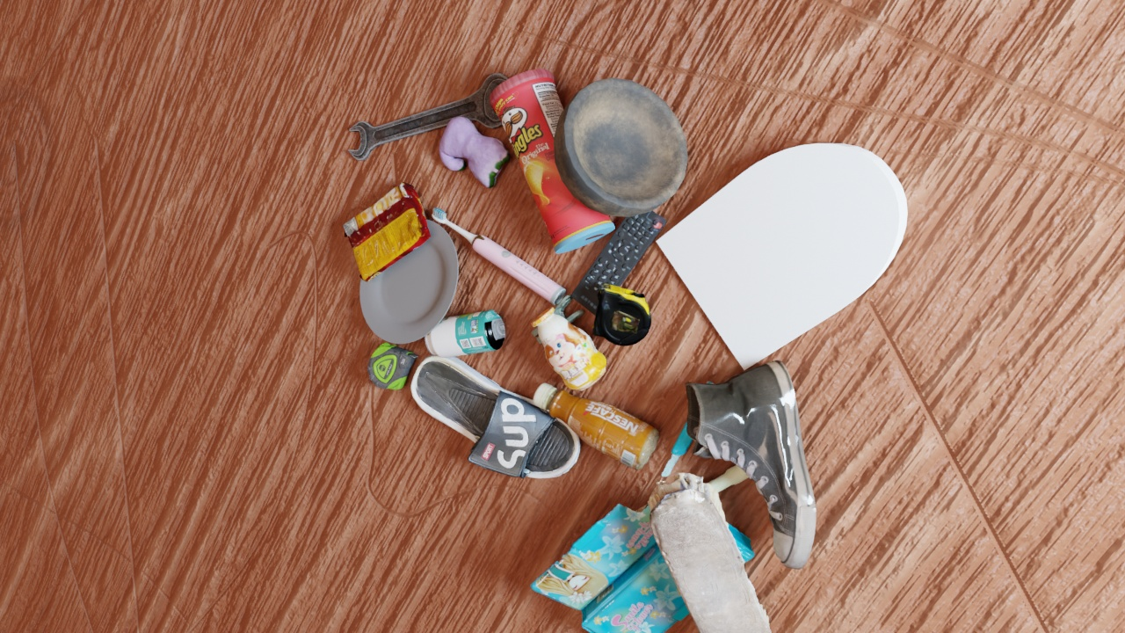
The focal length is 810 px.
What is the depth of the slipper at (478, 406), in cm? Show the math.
Edges: (412, 376), (569, 470)
Physical size across the line of sight ≈ 24.7 cm
Size in the image = √((569 - 412)² + (470 - 376)²) = 183 px
Depth = focal length · physical size / size in the image = 810 · 24.7 / 183 = 109.3 cm
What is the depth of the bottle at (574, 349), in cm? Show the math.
Edges: (541, 314), (594, 384)
Physical size across the line of sight ≈ 11.2 cm
Size in the image = √((594 - 541)² + (384 - 314)²) = 88 px
Depth = focal length · physical size / size in the image = 810 · 11.2 / 88 = 103.1 cm
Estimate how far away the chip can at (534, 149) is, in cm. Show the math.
Edges: (515, 75), (588, 244)
Physical size across the line of sight ≈ 23.1 cm
Size in the image = √((588 - 515)² + (244 - 75)²) = 184 px
Depth = focal length · physical size / size in the image = 810 · 23.1 / 184 = 101.7 cm
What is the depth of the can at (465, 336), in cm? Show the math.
Edges: (425, 341), (505, 328)
Physical size across the line of sight ≈ 11.0 cm
Size in the image = √((505 - 425)² + (341 - 328)²) = 81 px
Depth = focal length · physical size / size in the image = 810 · 11.0 / 81 = 110.0 cm
